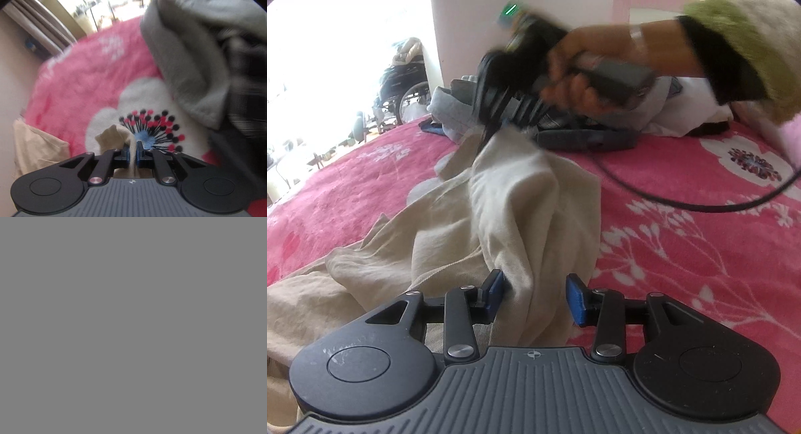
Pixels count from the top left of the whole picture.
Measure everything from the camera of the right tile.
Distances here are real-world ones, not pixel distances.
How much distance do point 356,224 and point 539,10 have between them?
178.3 cm

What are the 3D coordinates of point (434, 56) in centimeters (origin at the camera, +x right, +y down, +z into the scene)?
(-68.3, -108.9, 130.6)

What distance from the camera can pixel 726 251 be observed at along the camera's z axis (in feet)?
0.64

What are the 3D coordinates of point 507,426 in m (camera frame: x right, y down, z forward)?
(-0.006, 0.041, 0.036)

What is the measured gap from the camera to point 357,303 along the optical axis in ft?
0.55

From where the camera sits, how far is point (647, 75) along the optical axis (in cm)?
15.8

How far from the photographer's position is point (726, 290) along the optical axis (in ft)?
0.54

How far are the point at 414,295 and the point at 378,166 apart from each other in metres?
0.45

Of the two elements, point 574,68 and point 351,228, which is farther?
point 351,228

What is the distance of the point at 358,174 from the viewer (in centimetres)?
40.5

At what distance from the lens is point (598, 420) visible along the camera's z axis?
0.122ft

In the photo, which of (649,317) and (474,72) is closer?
(649,317)

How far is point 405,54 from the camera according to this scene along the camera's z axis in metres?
1.38

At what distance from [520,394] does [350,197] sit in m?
0.45

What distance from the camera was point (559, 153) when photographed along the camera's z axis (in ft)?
1.24

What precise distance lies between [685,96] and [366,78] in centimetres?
248.6

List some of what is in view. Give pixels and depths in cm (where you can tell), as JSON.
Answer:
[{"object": "crumpled beige cotton garment", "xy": [508, 207]}, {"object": "fuzzy pink blanket", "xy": [684, 174], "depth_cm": 31.2}, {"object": "wheelchair", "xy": [404, 90], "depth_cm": 159.4}, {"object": "black cable", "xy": [667, 201]}]
